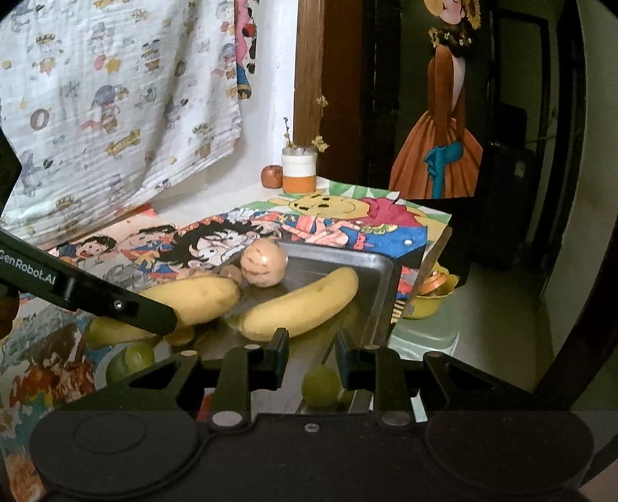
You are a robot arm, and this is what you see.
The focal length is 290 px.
Operator: How far is the surface at (383,221) from where the picture was taken? Answer in a sentence.
Robot: In this image, the depth of the surface at (383,221) is roughly 51.8 cm.
Operator: Please tell me the depth of the surface at (391,376) as seen from the camera. Answer in a sentence.
Robot: The camera is separated from the surface at (391,376) by 7.7 cm.
Operator: From the camera's point of view, is the surface at (187,241) or the surface at (516,370) farther away? Answer in a sentence.
Robot: Of the surface at (516,370) and the surface at (187,241), the more distant from the viewpoint is the surface at (516,370).
Operator: Distance between the surface at (184,318) and the surface at (187,241) please
Answer in a sentence.
Robot: Measured point to point, the surface at (184,318) and the surface at (187,241) are 29.1 cm apart.
Operator: Does the surface at (184,318) appear deeper in the image than the surface at (466,309)? Yes or no?
Robot: No.
